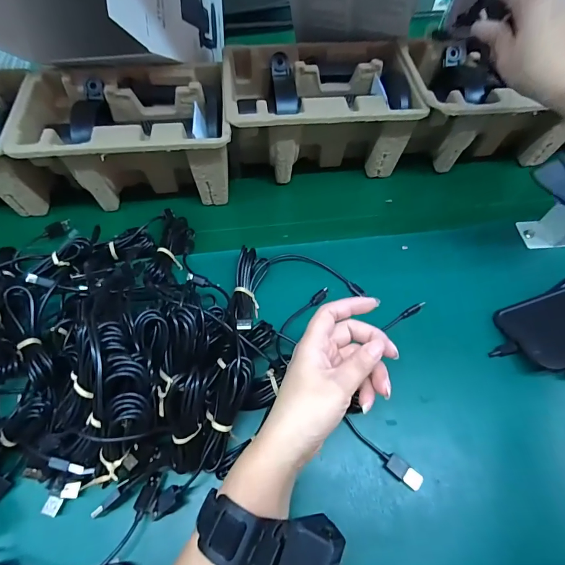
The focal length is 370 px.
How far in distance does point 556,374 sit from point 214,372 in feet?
1.10

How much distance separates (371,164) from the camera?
48.3cm

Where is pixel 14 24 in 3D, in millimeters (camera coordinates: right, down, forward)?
(-282, -271, 388)

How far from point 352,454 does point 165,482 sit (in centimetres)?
16.2

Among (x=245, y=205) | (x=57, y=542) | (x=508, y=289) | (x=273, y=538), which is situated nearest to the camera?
(x=273, y=538)

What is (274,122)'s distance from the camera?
39.8cm

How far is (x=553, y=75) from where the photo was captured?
11.45 inches

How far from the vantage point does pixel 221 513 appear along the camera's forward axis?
9.40 inches

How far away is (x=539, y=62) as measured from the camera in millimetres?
298

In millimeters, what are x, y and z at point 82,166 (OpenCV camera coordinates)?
(-214, -124, 395)

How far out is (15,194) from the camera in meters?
0.42

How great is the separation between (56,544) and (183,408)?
164 mm

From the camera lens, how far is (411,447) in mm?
330

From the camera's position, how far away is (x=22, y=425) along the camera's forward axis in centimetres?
29.7

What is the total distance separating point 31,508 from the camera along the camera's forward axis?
30.3 centimetres

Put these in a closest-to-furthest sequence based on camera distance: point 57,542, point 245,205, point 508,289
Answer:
point 57,542
point 508,289
point 245,205

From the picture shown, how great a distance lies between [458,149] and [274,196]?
245 mm

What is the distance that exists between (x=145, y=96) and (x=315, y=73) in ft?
0.68

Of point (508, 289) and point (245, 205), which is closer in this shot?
point (508, 289)

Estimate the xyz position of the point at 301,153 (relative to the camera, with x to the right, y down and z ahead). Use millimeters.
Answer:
(26, -175, 501)

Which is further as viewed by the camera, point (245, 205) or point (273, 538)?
point (245, 205)

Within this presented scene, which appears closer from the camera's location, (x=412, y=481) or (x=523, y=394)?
(x=412, y=481)

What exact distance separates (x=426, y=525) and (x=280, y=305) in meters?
0.23
